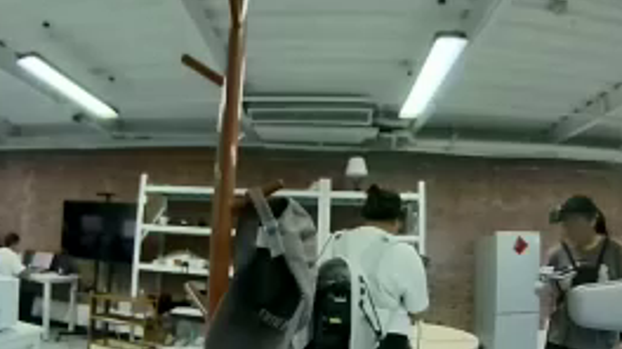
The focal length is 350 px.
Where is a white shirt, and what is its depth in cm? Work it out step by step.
Position in the image: (392, 272)
Edge pixels: (356, 229), (415, 314)
Size in the image = sqrt((415 - 356)**2 + (314 - 229)**2) = 103 px
Actual size ~ 47.8 cm
Depth = focal length * actual size / size in the image = 350 * 47.8 / 103 = 162.4 cm
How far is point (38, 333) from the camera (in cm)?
156.8
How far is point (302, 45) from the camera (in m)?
2.75
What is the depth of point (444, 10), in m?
2.17
